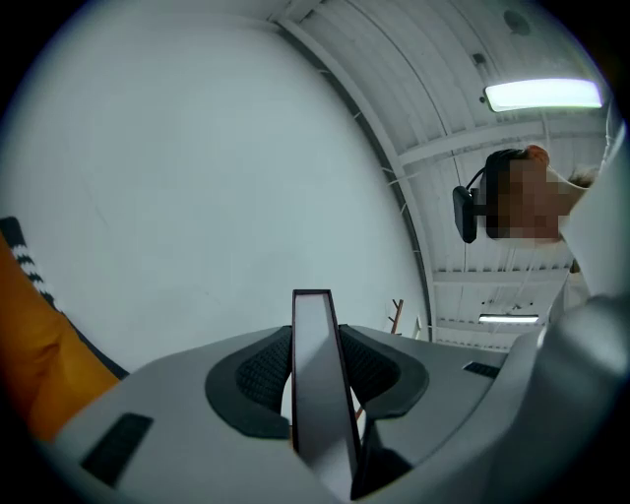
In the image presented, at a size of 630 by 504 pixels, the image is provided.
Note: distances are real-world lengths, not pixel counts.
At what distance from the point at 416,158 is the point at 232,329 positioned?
6.689ft

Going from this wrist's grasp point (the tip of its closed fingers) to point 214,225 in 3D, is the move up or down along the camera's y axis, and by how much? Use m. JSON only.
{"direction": "up", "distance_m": 0.141}

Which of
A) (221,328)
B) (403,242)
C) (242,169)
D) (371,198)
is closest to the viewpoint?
(221,328)

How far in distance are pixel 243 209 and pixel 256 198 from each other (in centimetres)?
7.0

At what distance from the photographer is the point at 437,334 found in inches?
130.26

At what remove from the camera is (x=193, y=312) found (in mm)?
342

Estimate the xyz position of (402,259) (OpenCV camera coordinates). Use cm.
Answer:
(107.9, 6.9, 165.4)

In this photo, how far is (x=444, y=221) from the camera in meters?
1.57

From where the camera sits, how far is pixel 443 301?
2.49 m

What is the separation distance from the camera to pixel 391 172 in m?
1.55

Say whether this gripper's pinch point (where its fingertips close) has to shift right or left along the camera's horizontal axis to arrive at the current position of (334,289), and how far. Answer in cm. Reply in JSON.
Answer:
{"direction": "right", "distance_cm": 9.9}

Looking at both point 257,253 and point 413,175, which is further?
point 413,175

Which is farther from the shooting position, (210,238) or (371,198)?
(371,198)

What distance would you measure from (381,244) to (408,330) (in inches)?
61.19

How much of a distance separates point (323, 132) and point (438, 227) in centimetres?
192.5

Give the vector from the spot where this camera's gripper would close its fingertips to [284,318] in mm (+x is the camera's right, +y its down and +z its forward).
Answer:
(-121, 201, 438)

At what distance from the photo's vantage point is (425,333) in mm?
3125

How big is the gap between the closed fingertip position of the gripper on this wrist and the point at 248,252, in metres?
0.44

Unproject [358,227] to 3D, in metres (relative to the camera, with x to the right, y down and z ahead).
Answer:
(0.313, -0.181, 0.998)

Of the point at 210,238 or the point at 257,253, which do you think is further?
the point at 257,253

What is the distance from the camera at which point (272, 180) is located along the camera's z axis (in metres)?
0.57

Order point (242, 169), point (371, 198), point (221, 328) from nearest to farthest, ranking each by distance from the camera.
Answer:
point (221, 328) < point (242, 169) < point (371, 198)

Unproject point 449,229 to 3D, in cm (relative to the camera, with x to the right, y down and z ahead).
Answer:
(184.1, -32.6, 158.7)

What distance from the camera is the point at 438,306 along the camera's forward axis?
267.2 cm

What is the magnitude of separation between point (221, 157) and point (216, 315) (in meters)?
0.54

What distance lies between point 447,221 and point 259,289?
2.27 m

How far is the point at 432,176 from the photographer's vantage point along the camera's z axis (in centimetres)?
132.4
